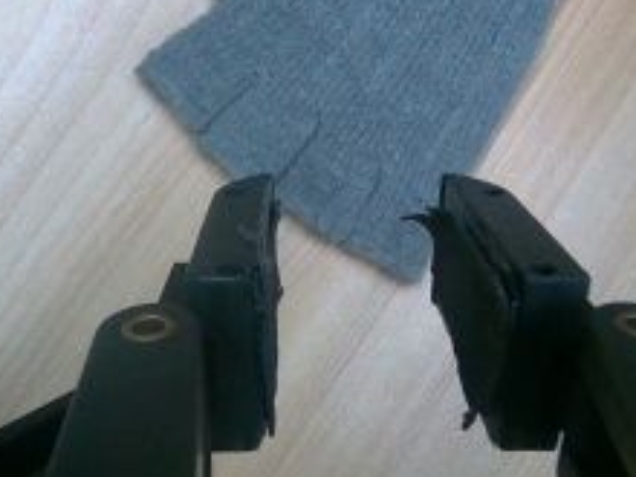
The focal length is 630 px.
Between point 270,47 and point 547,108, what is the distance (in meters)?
0.087

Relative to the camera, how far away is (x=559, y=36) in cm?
19.7

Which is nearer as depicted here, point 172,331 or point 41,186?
point 172,331

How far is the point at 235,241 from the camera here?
88mm

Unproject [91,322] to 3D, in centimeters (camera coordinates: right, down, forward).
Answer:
(-5.9, 2.2, 16.2)

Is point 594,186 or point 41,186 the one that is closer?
point 41,186

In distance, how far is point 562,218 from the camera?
18.9 centimetres

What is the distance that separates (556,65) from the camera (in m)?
0.196

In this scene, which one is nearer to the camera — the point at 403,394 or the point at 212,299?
the point at 212,299

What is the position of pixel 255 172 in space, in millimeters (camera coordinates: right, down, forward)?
(-17, -18, 169)

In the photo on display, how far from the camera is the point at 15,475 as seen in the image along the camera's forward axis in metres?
0.067

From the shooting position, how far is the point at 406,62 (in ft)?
0.588

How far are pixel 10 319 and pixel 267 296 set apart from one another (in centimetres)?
10.4

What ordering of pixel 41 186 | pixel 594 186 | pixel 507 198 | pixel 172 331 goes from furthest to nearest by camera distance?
pixel 594 186
pixel 41 186
pixel 507 198
pixel 172 331

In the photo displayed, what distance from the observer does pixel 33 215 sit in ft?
0.536

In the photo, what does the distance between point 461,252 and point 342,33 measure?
0.101 metres

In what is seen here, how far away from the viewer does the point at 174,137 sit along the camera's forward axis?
172 mm

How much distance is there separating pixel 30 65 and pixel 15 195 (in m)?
0.036

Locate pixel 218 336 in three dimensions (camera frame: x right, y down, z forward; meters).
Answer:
(-0.013, 0.013, 0.080)

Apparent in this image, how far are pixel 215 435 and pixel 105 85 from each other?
120 millimetres

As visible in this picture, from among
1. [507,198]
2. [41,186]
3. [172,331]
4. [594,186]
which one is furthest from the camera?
[594,186]

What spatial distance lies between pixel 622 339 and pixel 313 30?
0.427ft

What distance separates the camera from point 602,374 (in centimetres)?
6.9
